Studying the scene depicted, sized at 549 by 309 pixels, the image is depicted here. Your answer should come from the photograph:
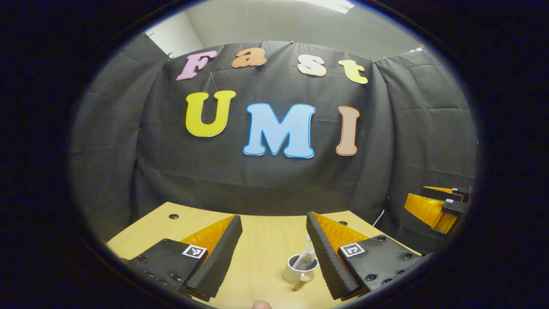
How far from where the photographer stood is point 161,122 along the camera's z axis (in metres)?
0.58

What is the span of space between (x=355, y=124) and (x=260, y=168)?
58.0 centimetres

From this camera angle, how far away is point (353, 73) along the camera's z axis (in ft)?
2.03

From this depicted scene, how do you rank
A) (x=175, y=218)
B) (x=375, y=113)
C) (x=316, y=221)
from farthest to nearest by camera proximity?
(x=375, y=113), (x=175, y=218), (x=316, y=221)

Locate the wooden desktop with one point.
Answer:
(261,253)

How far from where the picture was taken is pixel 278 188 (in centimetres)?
67.4

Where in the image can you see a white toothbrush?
(299,259)

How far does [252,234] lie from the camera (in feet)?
1.63

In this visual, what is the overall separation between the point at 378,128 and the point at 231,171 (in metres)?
0.89

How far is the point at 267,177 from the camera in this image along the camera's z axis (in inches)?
26.15

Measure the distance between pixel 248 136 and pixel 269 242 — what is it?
1.778 ft

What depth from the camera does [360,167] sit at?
0.69 meters

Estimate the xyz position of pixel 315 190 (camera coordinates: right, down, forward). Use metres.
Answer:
(0.214, 0.194, 0.686)

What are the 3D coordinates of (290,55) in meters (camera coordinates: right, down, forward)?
(0.087, -0.685, 0.591)

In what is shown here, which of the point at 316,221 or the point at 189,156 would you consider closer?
the point at 316,221

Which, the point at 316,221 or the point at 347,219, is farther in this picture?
the point at 347,219

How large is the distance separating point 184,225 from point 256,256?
36.2 centimetres

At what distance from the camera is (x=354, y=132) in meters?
0.65

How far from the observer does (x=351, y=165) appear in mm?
685
